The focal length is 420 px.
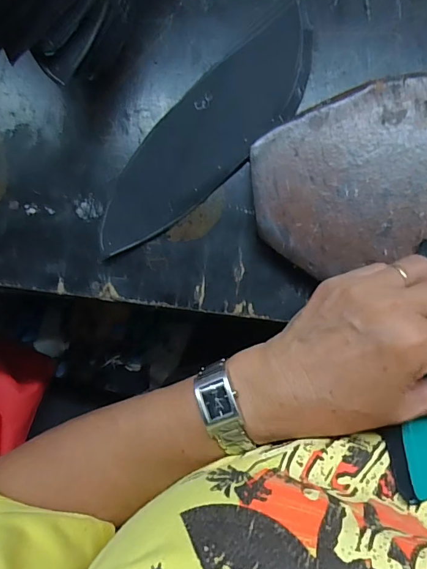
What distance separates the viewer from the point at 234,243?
0.983ft

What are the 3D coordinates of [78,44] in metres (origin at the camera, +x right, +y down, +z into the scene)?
(-0.089, -0.158, 0.275)

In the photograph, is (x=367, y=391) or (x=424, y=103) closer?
(x=367, y=391)

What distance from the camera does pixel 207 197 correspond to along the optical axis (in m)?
0.304

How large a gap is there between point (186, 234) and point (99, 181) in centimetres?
7.7

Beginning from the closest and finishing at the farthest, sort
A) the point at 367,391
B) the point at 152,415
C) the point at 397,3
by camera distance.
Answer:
the point at 367,391
the point at 152,415
the point at 397,3

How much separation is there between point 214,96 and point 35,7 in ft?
0.408

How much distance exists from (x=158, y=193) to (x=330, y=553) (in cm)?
23.6

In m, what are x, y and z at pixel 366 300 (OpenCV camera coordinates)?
(0.081, 0.008, 0.221)

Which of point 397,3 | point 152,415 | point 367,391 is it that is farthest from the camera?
point 397,3

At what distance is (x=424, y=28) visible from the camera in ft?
0.973

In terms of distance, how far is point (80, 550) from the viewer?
0.220 metres

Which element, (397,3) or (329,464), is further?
(397,3)

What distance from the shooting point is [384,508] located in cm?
21.1

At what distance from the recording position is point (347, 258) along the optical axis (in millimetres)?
275

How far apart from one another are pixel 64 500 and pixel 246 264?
0.619ft

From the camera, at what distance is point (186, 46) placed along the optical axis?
310mm

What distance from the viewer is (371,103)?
27.7 cm

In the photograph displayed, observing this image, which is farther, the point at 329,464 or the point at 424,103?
the point at 424,103

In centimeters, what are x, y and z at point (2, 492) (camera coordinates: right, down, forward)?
(-13.1, 12.8, 26.0)

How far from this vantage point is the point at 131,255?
1.005 feet

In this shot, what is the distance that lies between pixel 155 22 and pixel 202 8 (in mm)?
37

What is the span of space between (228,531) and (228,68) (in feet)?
0.955
